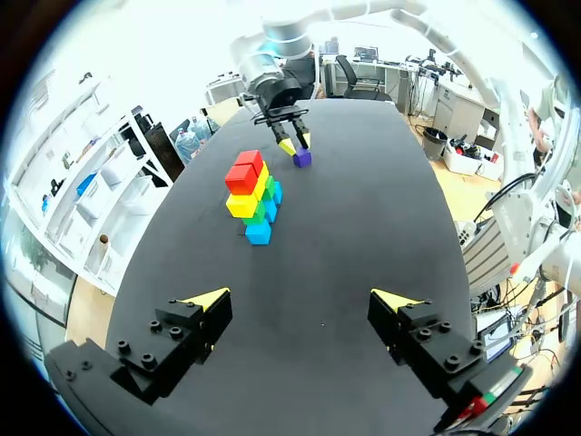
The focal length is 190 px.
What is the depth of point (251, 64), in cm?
32.1
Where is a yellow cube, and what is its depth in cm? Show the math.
Pixel: (242, 206)
Opposite edges: (227, 205), (257, 205)
Apparent span = 257 - 227 = 30 px
Real span ~ 4.1 cm
Distance = focal length * real span / apparent span = 190 * 4.1 / 30 = 26.0 cm
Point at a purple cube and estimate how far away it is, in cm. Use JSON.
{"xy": [301, 159], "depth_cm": 39.4}
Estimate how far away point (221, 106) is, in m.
1.38
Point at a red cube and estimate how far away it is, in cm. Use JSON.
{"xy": [241, 177], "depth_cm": 22.8}
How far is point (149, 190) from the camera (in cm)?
128.5
